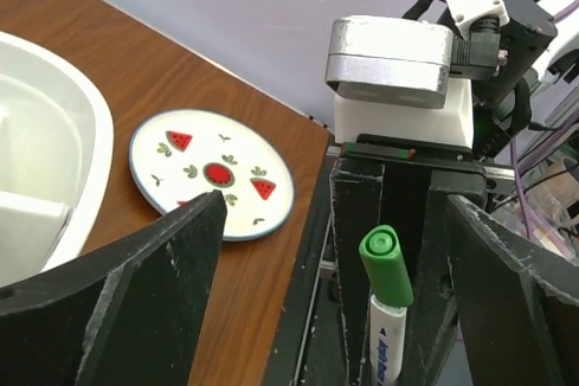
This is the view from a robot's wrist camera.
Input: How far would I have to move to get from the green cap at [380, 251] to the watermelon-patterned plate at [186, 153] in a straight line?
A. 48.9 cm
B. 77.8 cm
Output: A
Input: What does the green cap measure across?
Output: 1.2 cm
